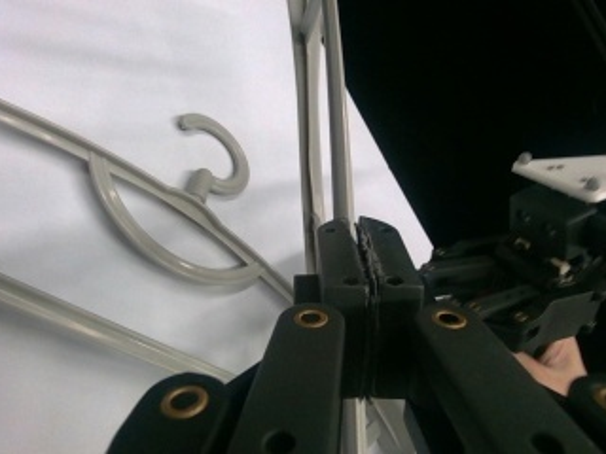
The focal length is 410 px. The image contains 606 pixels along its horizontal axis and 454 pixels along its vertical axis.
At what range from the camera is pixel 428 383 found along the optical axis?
6.5cm

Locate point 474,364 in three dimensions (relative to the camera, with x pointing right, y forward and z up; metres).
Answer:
(0.026, 0.060, -0.021)

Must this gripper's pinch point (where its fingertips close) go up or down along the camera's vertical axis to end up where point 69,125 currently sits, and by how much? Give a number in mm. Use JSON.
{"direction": "up", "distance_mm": 63}

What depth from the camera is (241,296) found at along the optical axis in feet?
0.88

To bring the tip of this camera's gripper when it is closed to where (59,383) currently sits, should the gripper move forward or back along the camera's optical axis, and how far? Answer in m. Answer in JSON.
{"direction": "forward", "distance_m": 0.065}

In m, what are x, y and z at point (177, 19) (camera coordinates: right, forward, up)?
(-0.102, 0.336, 0.168)

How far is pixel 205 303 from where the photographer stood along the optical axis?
0.25 metres

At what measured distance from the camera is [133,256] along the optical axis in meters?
0.23

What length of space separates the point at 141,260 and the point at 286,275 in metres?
0.11

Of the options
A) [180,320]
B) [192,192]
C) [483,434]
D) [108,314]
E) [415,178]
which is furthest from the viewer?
[415,178]

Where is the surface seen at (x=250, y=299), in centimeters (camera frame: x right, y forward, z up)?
(-3.4, 27.3, -4.8)

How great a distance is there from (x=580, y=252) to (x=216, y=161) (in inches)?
9.46

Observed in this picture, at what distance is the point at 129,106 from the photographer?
266 millimetres

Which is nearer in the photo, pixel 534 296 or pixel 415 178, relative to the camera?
pixel 534 296

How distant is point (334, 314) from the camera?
0.07m

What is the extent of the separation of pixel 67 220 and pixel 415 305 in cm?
19.0

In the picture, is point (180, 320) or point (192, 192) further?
point (192, 192)

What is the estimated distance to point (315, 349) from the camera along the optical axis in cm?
6.5

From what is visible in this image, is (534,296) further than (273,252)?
No

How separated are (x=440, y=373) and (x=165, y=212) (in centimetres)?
22.0

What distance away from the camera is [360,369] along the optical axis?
84 mm

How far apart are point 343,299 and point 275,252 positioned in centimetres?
22.9

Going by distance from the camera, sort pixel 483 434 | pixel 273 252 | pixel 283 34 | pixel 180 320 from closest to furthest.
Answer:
1. pixel 483 434
2. pixel 180 320
3. pixel 273 252
4. pixel 283 34

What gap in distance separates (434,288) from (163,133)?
20.1 centimetres

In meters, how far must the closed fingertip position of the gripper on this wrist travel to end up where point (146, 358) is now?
0.14

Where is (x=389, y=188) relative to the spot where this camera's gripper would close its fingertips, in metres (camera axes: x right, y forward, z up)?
(0.091, 0.382, 0.054)

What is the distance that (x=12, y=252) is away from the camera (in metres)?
0.19
